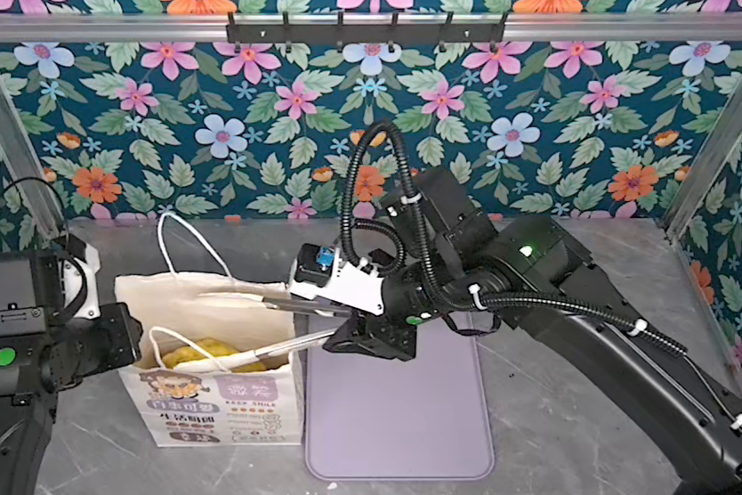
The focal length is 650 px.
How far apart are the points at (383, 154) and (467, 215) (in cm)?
62.7
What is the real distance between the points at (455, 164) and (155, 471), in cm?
72.0
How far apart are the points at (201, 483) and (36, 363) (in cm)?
46.8
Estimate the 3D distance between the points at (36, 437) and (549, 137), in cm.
94.5
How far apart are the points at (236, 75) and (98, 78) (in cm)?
21.9
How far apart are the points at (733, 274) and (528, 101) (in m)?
0.460
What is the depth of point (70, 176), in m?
1.190
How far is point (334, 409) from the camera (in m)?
0.978
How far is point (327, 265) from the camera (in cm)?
59.4
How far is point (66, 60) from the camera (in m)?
1.009
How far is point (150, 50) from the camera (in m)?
0.993
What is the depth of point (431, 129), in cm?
111.4
